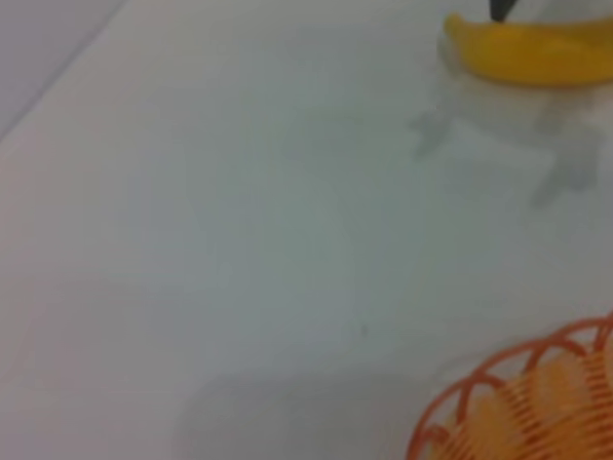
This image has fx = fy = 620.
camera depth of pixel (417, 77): 16.2 in
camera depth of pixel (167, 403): 11.0 in
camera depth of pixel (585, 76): 14.5 in
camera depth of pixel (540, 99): 15.0 in
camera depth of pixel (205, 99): 16.6 in
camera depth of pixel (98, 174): 15.2 in
